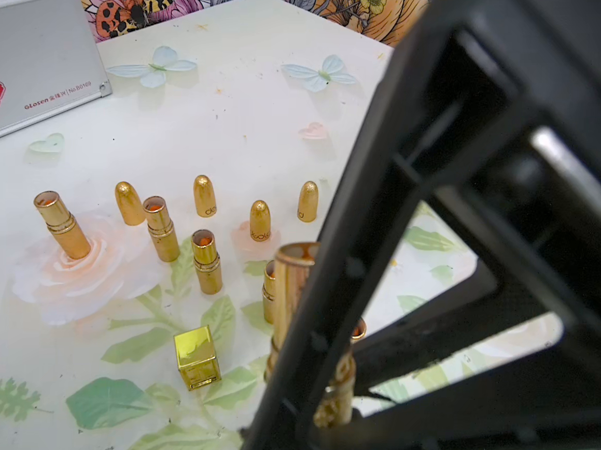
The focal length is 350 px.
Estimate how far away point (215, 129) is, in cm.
43.5
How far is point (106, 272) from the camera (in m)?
0.298
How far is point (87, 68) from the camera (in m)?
0.420
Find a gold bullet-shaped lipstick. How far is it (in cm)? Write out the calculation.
Position in the image: (56, 215)
Edge pixels: (40, 193), (84, 256)
Span in the image = sqrt((84 - 40)^2 + (256 - 193)^2) = 77 px
Physical span: about 6.0 cm
Depth = focal length * physical span / span in the image = 350 * 6.0 / 77 = 27.3 cm
